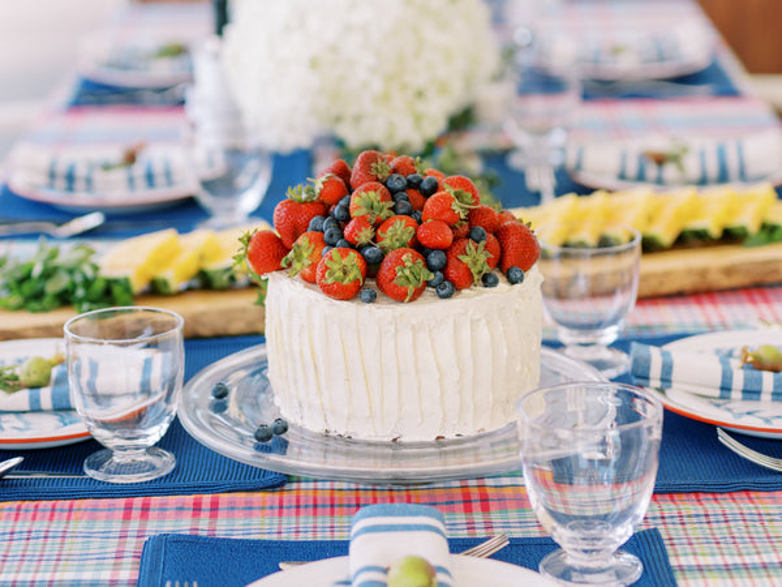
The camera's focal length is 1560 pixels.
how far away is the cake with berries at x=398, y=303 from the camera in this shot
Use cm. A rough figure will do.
115 centimetres

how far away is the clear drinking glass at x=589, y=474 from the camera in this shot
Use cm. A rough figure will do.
100 centimetres

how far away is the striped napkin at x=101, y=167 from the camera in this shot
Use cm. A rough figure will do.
183 centimetres

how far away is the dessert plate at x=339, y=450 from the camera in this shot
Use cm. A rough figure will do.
115 centimetres

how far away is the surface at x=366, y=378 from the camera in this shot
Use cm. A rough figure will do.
117 centimetres

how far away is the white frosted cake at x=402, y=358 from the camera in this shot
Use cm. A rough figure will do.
116 centimetres

